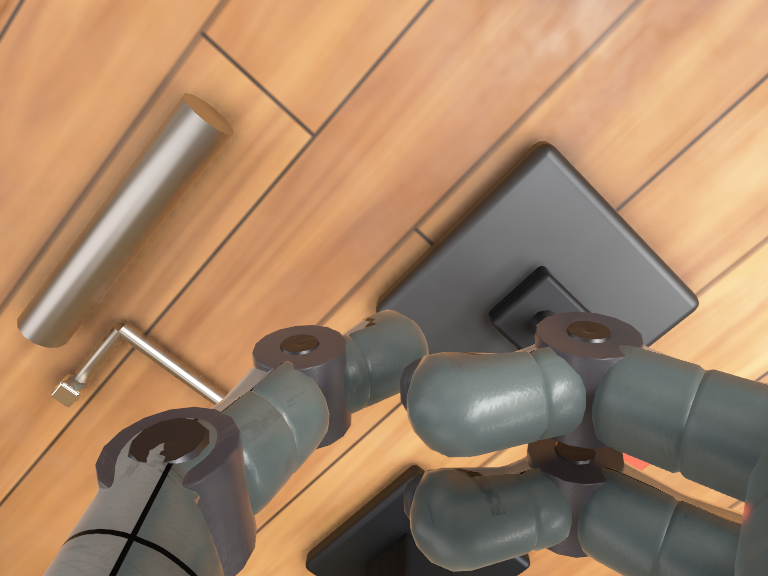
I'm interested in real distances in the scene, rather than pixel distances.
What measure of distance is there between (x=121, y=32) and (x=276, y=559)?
17.12 inches

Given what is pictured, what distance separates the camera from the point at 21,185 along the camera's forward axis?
1.247 feet

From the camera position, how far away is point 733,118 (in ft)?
1.159

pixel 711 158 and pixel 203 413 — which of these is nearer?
pixel 203 413

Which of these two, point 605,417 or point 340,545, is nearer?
point 605,417

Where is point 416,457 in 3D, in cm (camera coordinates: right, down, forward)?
(2.6, 13.8, 45.8)

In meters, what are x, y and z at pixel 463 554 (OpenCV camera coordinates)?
(0.012, 0.041, 0.087)

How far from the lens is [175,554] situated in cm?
6.5

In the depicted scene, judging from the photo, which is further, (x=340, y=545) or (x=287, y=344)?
(x=340, y=545)

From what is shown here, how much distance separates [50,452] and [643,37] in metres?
0.533

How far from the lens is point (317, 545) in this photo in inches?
19.21

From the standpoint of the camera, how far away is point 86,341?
16.70 inches

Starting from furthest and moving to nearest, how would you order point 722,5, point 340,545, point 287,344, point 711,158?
point 340,545, point 711,158, point 722,5, point 287,344

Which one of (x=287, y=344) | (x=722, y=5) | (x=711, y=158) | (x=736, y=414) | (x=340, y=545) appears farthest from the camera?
(x=340, y=545)

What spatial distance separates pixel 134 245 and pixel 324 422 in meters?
0.307

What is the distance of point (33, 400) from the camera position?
0.445 metres

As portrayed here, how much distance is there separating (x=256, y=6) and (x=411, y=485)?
1.060ft

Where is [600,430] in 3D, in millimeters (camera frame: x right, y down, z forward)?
(32, 21, 83)

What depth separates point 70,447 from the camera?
462mm

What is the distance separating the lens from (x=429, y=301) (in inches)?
14.88

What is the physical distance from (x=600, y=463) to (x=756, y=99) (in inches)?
13.87

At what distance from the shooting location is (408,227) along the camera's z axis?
385 millimetres

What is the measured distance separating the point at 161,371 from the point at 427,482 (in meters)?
0.384
